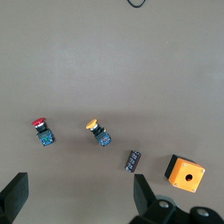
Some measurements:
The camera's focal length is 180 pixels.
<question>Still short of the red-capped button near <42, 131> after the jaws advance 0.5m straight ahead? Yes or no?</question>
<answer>No.</answer>
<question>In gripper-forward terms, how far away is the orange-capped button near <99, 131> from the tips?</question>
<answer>Approximately 0.361m.</answer>
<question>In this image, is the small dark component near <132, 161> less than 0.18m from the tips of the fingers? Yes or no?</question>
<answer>No.</answer>
